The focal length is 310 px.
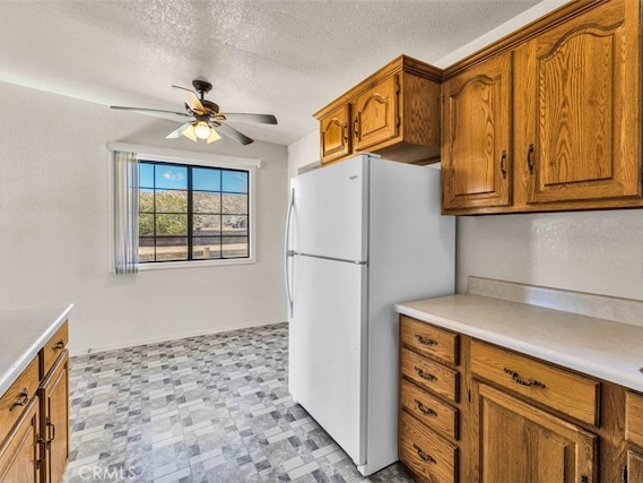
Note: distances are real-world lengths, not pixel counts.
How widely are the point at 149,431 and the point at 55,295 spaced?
200 centimetres

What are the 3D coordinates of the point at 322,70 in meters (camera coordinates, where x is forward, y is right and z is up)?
(2.31, 0.01, 1.25)

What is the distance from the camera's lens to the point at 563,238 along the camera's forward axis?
1552mm

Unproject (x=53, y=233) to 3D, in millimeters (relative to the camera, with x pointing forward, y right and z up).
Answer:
(3078, -2612, 77)

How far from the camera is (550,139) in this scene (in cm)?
134

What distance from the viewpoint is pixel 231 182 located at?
4.06m

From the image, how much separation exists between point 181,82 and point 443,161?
2.18 metres

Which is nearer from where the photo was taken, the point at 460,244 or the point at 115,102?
the point at 460,244

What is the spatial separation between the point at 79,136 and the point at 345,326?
3299 millimetres

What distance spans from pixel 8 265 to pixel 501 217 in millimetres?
4091

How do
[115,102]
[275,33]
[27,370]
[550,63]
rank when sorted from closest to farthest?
[27,370]
[550,63]
[275,33]
[115,102]

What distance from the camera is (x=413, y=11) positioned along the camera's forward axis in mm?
1685

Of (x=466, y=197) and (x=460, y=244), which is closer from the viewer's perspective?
(x=466, y=197)

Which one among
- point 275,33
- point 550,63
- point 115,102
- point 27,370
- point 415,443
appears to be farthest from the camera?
point 115,102

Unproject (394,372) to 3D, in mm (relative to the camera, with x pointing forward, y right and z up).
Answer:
(1708, 399, -712)

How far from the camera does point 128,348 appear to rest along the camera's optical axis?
3368 millimetres

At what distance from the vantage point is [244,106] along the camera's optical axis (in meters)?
3.03

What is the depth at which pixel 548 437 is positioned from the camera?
1072 mm

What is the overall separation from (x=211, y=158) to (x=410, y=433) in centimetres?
341

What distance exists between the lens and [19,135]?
2.92 meters

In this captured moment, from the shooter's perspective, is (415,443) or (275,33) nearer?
(415,443)

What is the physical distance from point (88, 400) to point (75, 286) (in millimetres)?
1326

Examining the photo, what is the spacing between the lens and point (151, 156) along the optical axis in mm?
3491
